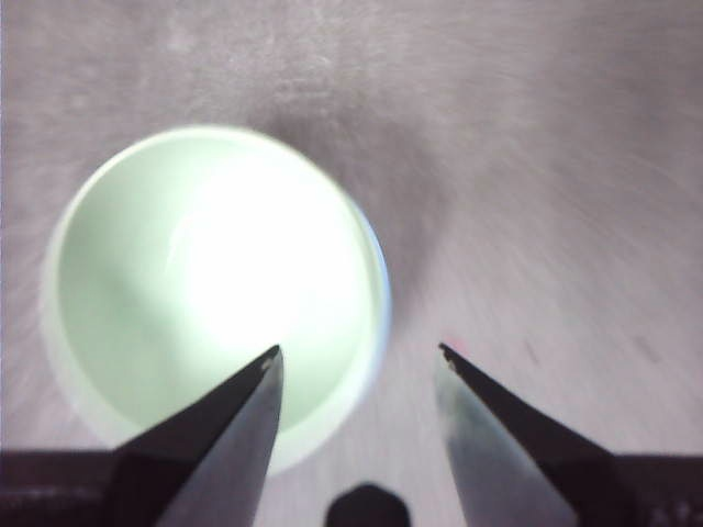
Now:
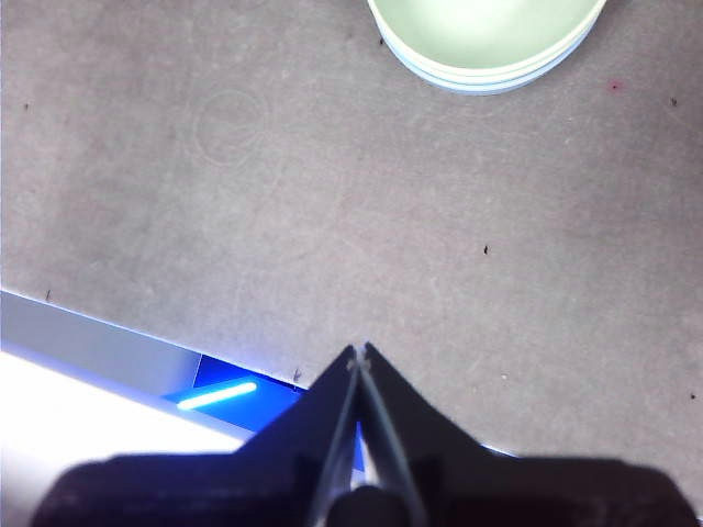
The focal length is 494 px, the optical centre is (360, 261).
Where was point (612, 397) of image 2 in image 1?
out of view
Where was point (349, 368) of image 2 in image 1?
on the gripper
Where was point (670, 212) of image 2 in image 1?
hidden
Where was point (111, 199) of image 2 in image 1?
out of view
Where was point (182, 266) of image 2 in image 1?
out of view
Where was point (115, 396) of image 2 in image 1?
out of view
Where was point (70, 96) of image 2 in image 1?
out of view
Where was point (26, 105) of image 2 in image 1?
out of view
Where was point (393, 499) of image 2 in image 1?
on the gripper
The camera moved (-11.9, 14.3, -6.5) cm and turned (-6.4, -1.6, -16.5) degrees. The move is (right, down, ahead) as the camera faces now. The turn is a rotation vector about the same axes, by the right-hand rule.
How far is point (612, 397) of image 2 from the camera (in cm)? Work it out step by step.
Match in image 1: out of view, so can't triangulate
Estimated depth ~ 32.3 cm
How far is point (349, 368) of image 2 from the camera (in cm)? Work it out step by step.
Match in image 1: it moves with the camera, so can't triangulate
Estimated depth ~ 11.4 cm
